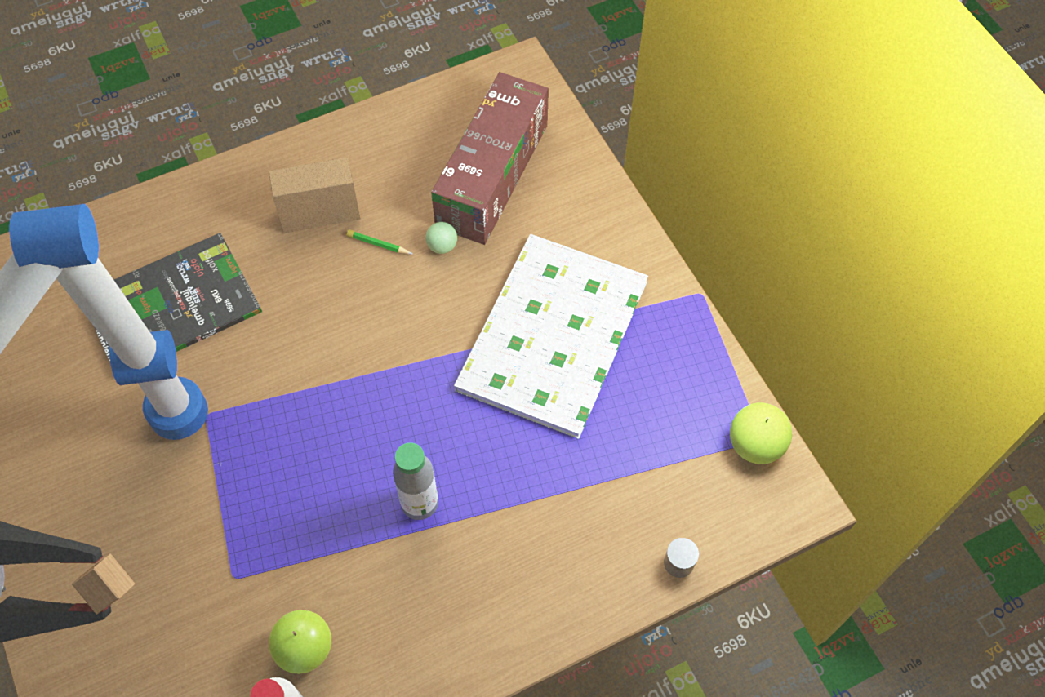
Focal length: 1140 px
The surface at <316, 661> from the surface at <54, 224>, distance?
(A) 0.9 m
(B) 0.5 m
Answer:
(B) 0.5 m
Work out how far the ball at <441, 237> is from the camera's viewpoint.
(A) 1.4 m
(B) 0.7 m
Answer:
(A) 1.4 m
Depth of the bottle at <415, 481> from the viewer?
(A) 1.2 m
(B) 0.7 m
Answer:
(A) 1.2 m
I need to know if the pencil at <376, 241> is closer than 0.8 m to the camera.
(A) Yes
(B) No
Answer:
(B) No
